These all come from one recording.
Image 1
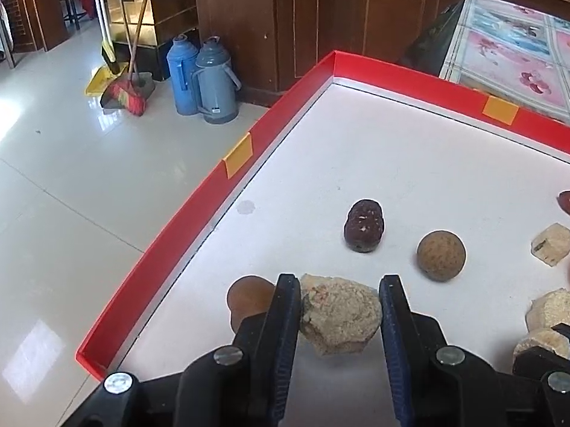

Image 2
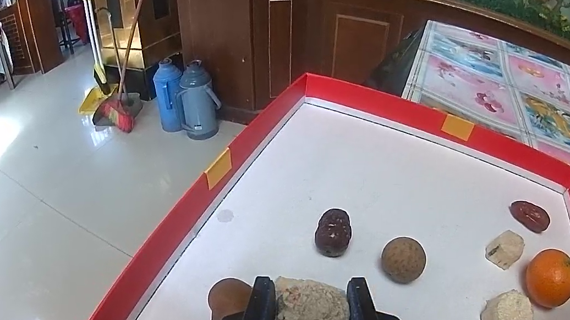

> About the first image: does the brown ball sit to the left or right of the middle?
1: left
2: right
2: right
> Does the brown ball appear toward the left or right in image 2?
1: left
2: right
2: right
